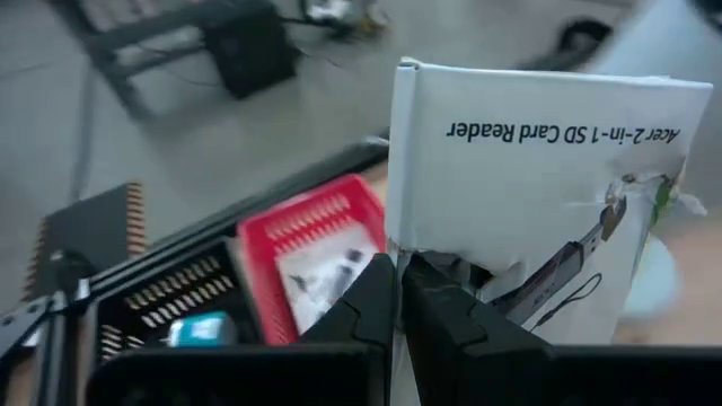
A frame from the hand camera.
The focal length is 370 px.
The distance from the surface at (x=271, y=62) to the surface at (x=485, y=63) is 1349 mm.
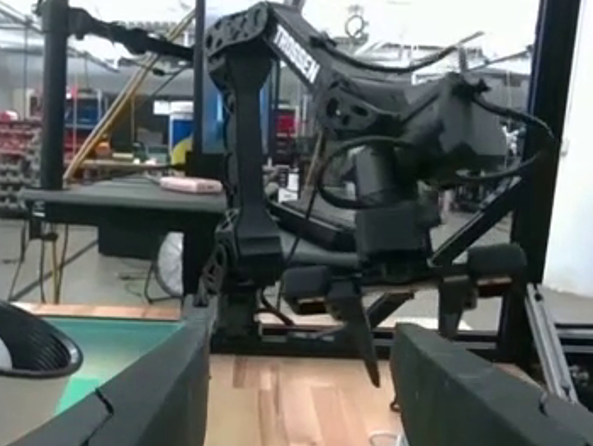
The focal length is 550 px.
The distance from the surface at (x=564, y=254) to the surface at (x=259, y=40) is 3398 mm.
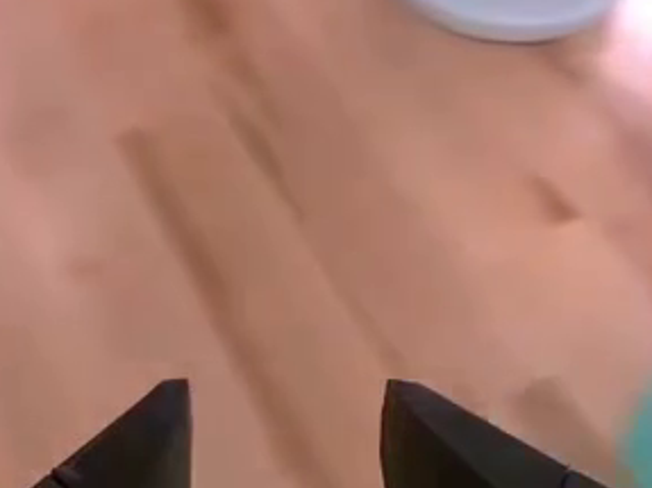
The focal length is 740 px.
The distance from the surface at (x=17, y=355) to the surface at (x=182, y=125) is 110 mm.
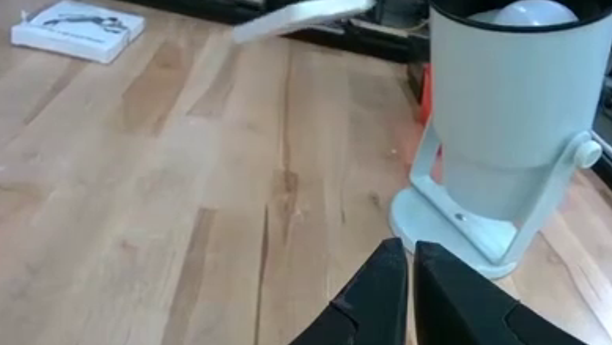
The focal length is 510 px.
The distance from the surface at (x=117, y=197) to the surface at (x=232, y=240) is 80 mm.
